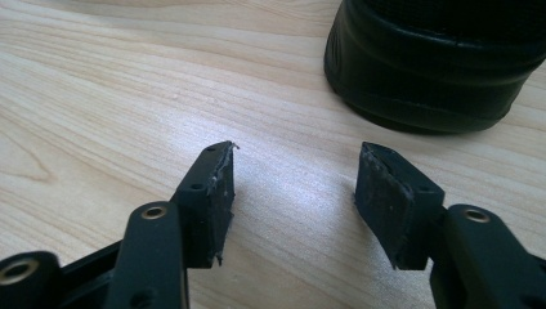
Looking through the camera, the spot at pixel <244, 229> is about 104 mm away.
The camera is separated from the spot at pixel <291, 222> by 106 mm.
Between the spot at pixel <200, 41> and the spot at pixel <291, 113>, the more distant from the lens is the spot at pixel <200, 41>.
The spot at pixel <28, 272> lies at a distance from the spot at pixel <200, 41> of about 134 mm.
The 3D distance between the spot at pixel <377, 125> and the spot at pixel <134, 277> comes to 113 mm.
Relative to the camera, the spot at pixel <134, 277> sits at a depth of 46 mm.
